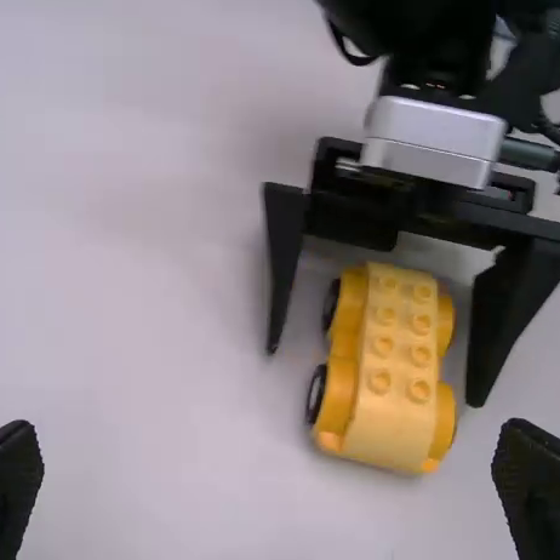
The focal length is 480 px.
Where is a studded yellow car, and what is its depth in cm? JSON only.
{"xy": [393, 360], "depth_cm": 19.7}
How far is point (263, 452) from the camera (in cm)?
20.8
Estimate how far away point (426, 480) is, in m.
0.209
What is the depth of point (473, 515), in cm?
20.4
